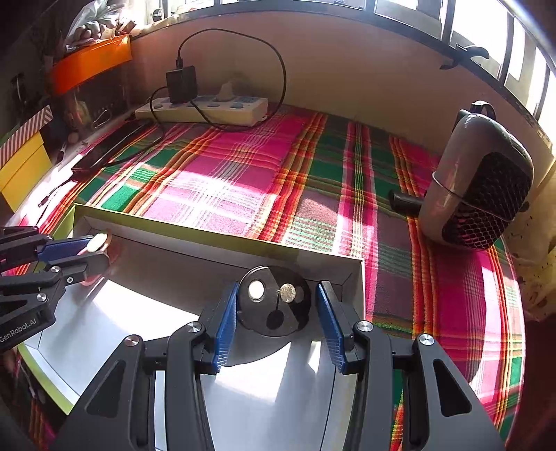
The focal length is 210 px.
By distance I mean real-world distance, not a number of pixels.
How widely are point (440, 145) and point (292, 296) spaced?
0.411 m

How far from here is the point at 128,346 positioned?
0.057 metres

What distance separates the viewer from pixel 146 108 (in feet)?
0.993

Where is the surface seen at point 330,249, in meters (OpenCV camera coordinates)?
(0.043, 0.013, 0.163)

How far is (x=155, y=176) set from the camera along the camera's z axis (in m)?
0.205

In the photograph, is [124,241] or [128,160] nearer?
[124,241]

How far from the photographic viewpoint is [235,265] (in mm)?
143

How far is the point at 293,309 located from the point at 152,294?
9.7 cm

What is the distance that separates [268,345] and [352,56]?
1.324 feet

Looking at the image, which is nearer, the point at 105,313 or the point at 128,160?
the point at 105,313

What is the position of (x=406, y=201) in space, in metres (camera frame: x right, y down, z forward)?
(0.138, -0.033, 0.196)

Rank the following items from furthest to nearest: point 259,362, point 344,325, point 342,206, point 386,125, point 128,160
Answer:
point 386,125 > point 128,160 > point 342,206 > point 259,362 > point 344,325

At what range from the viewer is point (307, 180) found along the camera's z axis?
0.211 m

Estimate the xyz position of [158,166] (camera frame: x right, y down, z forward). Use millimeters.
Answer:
(-140, -79, 219)

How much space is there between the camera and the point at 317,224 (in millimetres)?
177

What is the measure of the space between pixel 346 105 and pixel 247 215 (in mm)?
301

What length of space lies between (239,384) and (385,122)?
426 mm

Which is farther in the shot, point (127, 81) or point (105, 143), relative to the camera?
point (127, 81)

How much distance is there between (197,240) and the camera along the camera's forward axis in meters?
0.132

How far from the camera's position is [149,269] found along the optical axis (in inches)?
5.43

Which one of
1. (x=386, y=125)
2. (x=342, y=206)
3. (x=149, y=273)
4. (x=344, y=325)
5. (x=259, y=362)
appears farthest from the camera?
(x=386, y=125)

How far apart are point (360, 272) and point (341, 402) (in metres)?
0.075

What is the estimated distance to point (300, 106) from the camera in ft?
1.156
